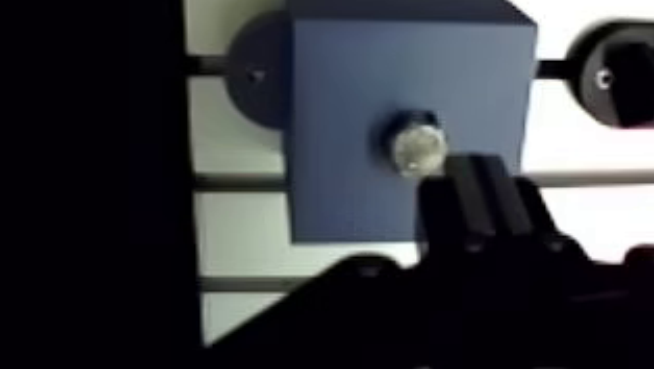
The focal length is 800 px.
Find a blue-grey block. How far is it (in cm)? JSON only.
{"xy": [409, 42], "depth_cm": 23.6}
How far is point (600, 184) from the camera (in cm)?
34.3
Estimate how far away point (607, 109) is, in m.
0.316
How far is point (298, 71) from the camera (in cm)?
23.6
